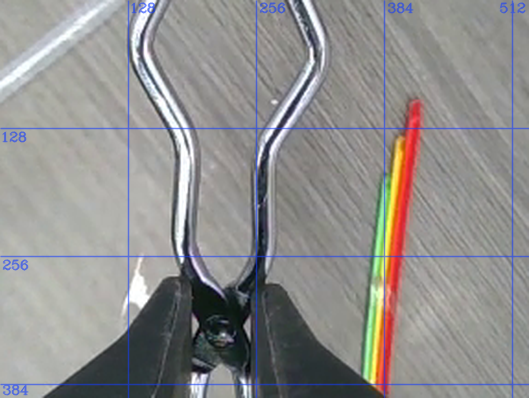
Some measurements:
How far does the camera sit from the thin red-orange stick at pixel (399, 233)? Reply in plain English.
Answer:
Looking through the camera, the thin red-orange stick at pixel (399, 233) is about 250 mm away.
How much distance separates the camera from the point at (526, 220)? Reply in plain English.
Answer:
By my estimate, the point at (526, 220) is 249 mm from the camera.
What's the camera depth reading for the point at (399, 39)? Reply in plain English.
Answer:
Relative to the camera, the point at (399, 39) sits at a depth of 236 mm.
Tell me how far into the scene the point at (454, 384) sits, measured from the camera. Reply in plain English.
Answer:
From the viewpoint of this photo, the point at (454, 384) is 263 mm away.
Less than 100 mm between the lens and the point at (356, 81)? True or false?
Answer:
false
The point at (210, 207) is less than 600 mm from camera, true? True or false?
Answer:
true
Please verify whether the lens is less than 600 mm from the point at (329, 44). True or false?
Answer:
true
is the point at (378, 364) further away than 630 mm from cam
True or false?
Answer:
false
